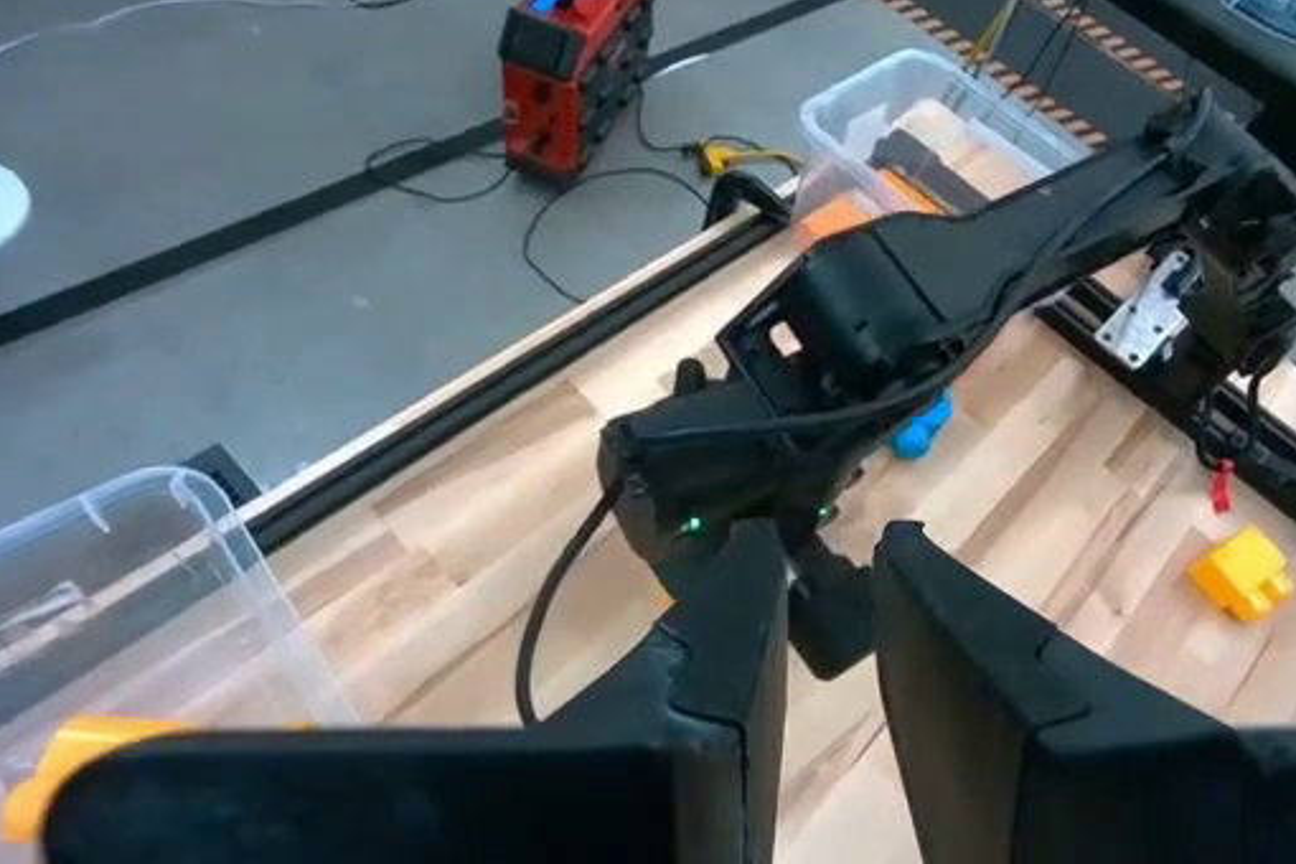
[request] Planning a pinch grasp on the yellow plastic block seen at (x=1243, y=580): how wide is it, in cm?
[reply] 6.8 centimeters
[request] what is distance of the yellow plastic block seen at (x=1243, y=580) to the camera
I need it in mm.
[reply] 641 millimeters
